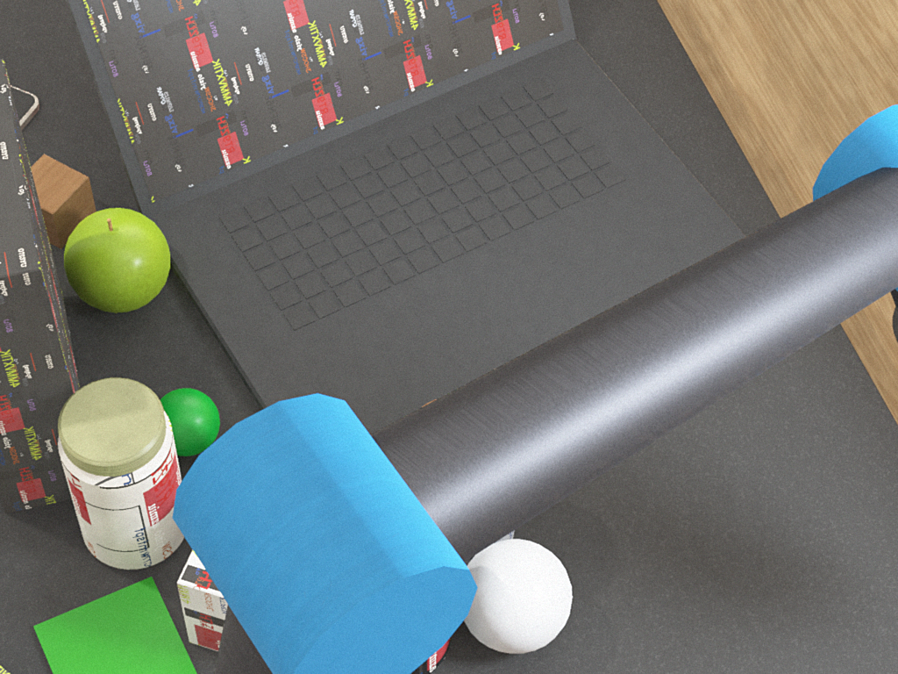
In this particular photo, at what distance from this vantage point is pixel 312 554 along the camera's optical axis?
1.724ft

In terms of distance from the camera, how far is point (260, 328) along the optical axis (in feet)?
4.097

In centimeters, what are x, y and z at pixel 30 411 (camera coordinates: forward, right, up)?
(109.8, -24.3, -4.3)

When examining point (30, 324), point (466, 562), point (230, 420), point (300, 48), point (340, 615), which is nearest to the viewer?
point (340, 615)

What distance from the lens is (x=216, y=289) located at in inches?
49.89

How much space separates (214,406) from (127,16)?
26.9cm

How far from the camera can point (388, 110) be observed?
135.8cm

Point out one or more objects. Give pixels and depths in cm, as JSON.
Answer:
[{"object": "ball", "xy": [518, 597], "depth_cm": 107.8}, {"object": "cube", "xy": [61, 197], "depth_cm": 127.7}]

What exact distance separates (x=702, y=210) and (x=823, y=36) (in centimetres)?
14.8

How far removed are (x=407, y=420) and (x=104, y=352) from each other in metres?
0.697

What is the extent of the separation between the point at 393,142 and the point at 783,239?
64.1 cm

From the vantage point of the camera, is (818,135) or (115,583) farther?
(818,135)

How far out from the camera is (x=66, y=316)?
1.257m

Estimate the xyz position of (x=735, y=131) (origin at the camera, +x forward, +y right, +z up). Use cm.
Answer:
(151.9, 23.0, 16.5)

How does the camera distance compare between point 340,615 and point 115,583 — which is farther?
point 115,583

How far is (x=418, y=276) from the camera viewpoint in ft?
4.186

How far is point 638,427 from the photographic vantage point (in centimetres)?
64.2

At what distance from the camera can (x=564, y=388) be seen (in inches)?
24.30
